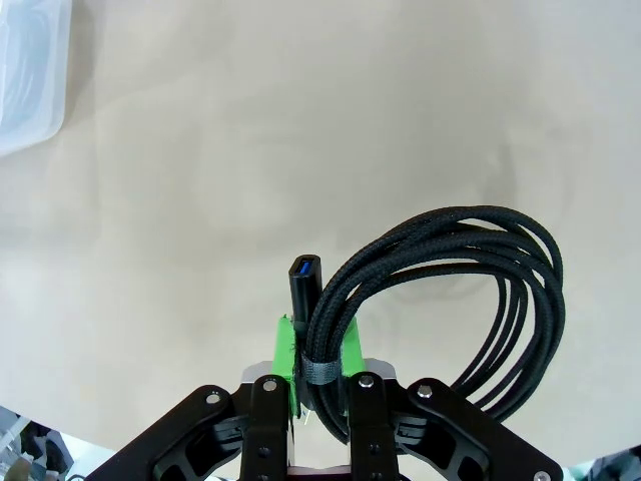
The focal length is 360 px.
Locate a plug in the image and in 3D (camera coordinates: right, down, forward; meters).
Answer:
(303, 285), at (-0.006, 0.014, 0.132)

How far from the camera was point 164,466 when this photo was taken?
7.4cm

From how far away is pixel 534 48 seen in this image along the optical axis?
0.20m

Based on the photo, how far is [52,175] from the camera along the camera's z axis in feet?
0.82

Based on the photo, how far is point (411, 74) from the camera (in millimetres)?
218

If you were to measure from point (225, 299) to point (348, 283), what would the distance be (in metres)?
0.16

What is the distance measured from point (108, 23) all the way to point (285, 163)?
19.2cm

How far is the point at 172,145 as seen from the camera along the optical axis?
24.0 cm

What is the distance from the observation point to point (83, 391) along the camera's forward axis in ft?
1.02

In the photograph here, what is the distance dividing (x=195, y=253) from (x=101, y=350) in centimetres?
15.0

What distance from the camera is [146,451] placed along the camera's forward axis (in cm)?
7.4

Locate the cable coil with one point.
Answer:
[501, 300]

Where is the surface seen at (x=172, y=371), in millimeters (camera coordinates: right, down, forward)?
(-129, 109, 290)

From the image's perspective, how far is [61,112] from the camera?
228mm

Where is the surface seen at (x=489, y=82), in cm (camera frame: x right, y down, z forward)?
(11.7, -11.4, 21.5)

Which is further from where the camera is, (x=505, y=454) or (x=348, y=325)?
(x=348, y=325)

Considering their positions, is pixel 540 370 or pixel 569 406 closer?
pixel 540 370

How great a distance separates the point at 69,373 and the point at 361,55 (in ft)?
1.32

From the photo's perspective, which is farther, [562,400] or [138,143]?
[562,400]
